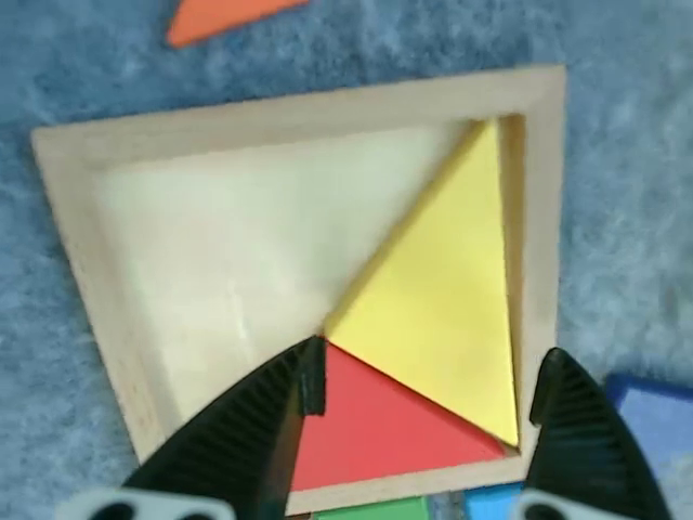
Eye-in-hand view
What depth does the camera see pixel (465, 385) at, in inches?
5.4in

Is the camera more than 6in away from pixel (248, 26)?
no

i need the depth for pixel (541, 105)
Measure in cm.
11.4cm

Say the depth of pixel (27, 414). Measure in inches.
5.5in

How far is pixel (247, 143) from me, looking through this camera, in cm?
11.1cm

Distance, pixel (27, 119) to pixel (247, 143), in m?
0.053m

